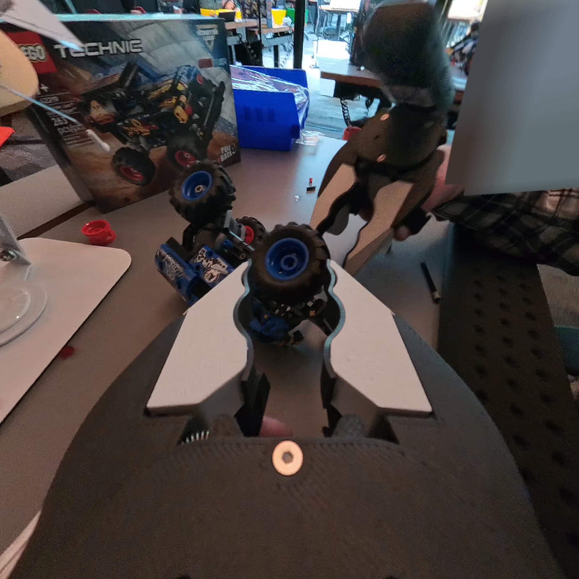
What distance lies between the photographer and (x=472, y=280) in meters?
0.268

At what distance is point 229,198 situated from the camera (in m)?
0.207

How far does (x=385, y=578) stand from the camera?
0.036m

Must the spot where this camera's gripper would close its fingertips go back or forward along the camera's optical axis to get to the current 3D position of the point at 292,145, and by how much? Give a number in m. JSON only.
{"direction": "forward", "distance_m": 0.388}

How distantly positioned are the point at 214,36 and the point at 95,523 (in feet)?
1.636

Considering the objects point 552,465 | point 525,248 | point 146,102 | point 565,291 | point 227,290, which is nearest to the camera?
point 227,290

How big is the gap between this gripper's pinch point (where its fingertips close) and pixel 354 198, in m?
0.140

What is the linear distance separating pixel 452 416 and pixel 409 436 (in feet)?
0.044

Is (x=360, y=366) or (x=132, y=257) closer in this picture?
(x=360, y=366)

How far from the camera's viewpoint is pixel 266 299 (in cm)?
15.8

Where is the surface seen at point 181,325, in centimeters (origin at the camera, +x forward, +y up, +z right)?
(8.8, -1.3, -3.9)

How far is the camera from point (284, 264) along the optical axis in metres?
0.148

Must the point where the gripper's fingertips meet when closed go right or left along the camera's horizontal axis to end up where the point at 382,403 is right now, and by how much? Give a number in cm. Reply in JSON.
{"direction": "right", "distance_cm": 2.4}

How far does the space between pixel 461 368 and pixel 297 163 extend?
0.445 metres

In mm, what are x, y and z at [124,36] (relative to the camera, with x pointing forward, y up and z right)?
(277, 288, -188)

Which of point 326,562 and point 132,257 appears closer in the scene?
point 326,562

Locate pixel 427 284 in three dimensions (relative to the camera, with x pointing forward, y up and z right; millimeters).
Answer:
(289, 6, 164)

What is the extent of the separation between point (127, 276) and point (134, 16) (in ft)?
0.998

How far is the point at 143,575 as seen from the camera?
36 mm

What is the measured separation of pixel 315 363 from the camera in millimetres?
224

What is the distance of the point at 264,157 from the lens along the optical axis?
1.632 ft

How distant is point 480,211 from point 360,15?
1750mm

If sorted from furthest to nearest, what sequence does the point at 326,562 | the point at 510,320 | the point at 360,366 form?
the point at 510,320
the point at 360,366
the point at 326,562

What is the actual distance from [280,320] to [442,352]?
0.512 ft

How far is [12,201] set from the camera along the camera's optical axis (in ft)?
1.222

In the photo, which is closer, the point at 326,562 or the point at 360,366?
the point at 326,562

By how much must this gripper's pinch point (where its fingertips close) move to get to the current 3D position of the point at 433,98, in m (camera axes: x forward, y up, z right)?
(0.033, 0.130, 0.109)
